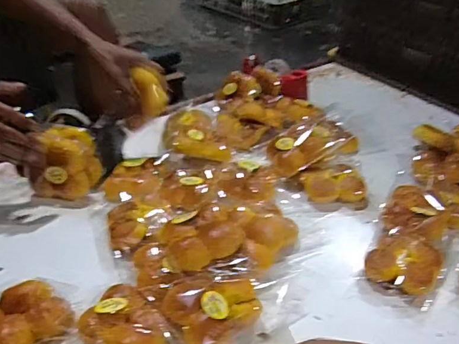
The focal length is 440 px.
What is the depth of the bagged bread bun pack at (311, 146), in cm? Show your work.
Opposite edges: (272, 167), (353, 135)
Physical span ~ 18.2 cm
Apparent span = sqrt((353 - 272)**2 + (167 - 135)**2) = 87 px
Depth = focal length * physical span / apparent span = 440 * 18.2 / 87 = 92.0 cm
